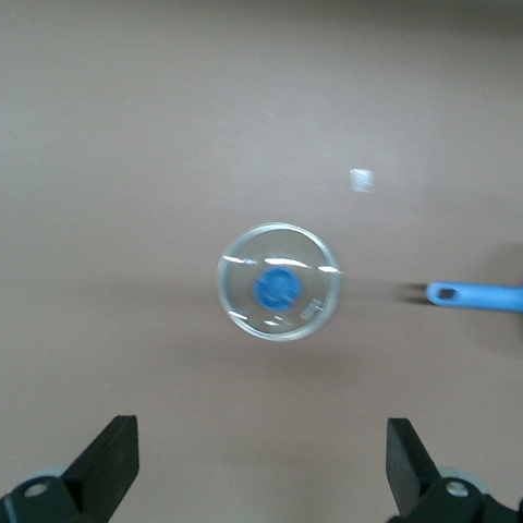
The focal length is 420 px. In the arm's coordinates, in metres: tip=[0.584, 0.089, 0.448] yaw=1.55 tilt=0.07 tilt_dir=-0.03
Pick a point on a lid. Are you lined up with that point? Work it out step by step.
Lid: pixel (281, 283)
Going straight down, the gripper lands at: (284, 261)
Offset right in the image: about -0.003 m
Offset up in the image: about -0.022 m
Image right, in the arm's axes = (cos(yaw), sin(yaw)) = (cos(1.55), sin(1.55)) = (0.021, 1.000)
Image up, in the arm's axes = (-sin(yaw), cos(yaw)) = (-1.000, 0.021)
Move = offset right * image right + offset up * image up = -0.003 * (0.021, 1.000) + (-0.022) * (-1.000, 0.021) = (0.022, -0.003) m
Target = tip + move = (0.584, 0.089) + (0.022, -0.003) = (0.606, 0.086) m
Length of the move = sqrt(0.022^2 + (-0.003)^2) = 0.022 m
Lined up (within 0.02 m)? 0.022 >= 0.02, so no
